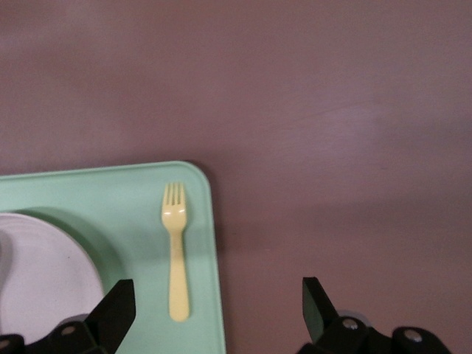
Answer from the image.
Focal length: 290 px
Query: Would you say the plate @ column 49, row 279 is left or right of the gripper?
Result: For the plate @ column 49, row 279, it's left.
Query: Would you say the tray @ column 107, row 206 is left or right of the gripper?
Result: For the tray @ column 107, row 206, it's left.
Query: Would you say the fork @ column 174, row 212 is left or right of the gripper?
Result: For the fork @ column 174, row 212, it's left.
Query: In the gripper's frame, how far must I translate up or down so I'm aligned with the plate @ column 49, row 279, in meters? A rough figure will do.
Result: The gripper should go 0.07 meters down.
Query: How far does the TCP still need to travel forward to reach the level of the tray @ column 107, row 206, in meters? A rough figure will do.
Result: 0.15 meters.
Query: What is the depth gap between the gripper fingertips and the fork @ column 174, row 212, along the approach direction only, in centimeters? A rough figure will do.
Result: Estimated 14 centimeters.
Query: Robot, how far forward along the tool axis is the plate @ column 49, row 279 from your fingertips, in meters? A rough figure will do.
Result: Estimated 0.15 meters.
